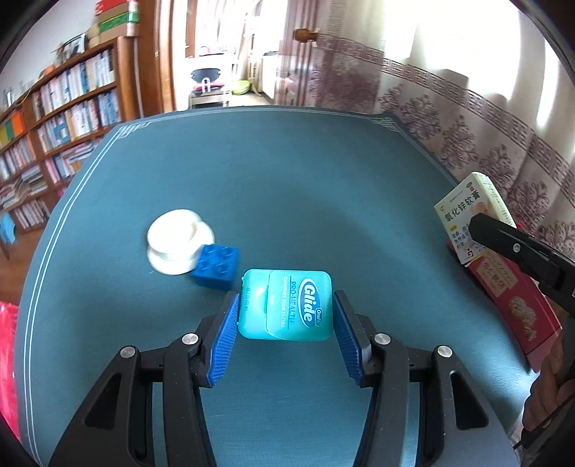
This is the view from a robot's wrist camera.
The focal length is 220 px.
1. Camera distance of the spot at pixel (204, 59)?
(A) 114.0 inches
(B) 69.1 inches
A
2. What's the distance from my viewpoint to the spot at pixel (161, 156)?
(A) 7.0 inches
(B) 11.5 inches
B
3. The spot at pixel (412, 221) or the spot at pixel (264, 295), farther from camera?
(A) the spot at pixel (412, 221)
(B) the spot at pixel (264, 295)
A
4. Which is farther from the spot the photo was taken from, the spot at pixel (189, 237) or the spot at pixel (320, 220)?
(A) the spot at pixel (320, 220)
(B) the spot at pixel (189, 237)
A
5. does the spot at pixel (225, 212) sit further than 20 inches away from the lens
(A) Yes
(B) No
B
